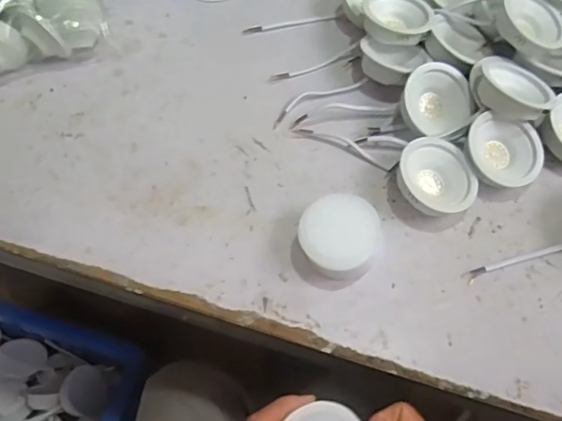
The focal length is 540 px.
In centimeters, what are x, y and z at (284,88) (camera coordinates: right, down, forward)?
(0.4, -12.1, 53.4)

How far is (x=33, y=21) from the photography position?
0.523m

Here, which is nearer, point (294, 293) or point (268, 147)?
point (294, 293)

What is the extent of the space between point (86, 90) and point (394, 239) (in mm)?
334

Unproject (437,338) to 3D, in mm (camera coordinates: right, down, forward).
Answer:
(122, 99, 415)

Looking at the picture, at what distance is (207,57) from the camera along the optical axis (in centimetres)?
56.2

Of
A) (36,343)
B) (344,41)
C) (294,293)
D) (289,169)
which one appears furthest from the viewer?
(36,343)

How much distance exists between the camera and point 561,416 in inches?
15.10

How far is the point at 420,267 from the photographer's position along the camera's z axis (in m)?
0.445

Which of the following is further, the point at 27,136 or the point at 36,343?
the point at 36,343

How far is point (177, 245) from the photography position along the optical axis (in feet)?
1.507

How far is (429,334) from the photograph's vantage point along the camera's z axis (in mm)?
416

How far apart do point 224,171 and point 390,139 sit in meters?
0.156

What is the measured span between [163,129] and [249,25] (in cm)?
15.3

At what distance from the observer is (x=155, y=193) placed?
48.6 centimetres

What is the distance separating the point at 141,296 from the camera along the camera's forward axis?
1.467ft

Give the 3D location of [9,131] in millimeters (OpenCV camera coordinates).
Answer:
(-254, -74, 523)

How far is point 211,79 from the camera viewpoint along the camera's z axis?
1.799 feet

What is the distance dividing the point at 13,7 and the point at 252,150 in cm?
26.4

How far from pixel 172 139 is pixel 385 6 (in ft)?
0.805

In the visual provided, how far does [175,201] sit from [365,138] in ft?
0.597

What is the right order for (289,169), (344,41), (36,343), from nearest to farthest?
(289,169), (344,41), (36,343)

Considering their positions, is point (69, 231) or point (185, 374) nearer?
point (69, 231)
